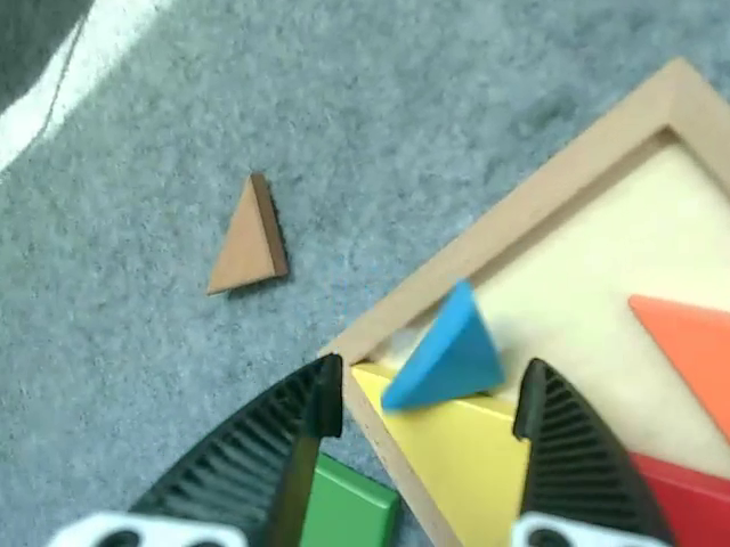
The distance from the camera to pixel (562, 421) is 9.9 cm.
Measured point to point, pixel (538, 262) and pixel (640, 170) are 3.0 cm apart.
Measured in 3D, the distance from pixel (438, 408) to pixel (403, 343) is 2.1 cm.
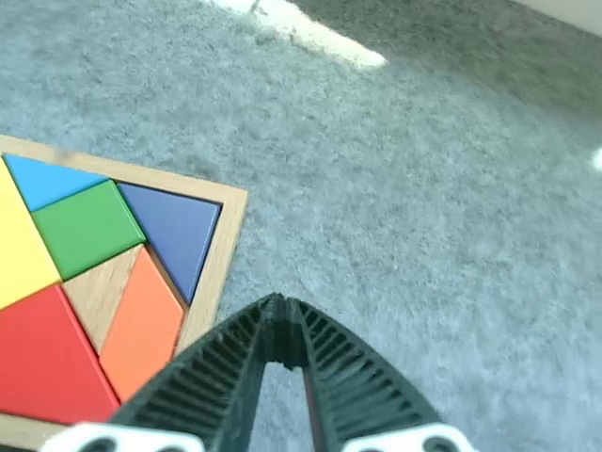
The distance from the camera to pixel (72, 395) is 15.3 cm.
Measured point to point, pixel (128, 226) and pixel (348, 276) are 10.1 cm apart.
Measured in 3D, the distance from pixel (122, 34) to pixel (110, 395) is 19.5 cm.
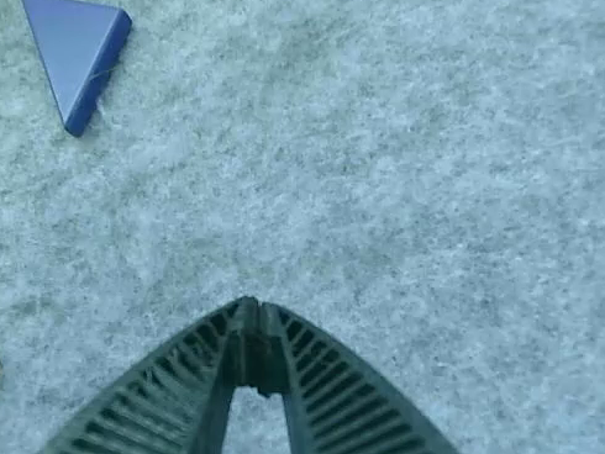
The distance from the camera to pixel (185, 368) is 10.5 cm.
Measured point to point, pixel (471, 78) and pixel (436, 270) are 5.9 cm apart.
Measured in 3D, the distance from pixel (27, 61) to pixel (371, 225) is 14.4 cm.
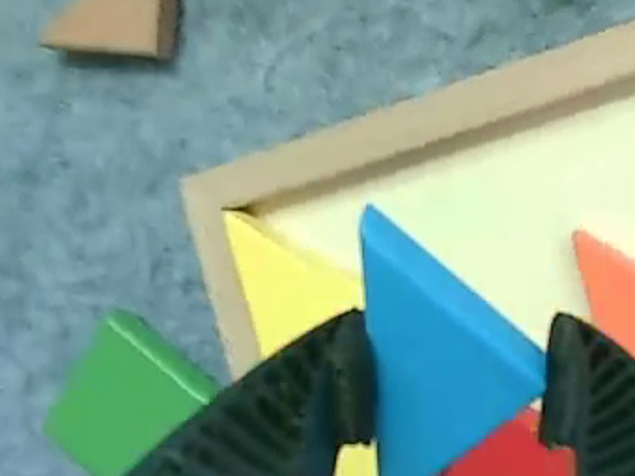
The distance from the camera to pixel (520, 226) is 17.0 cm.
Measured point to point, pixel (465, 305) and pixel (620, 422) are 2.9 cm apart.
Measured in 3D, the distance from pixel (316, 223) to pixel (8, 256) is 8.8 cm.
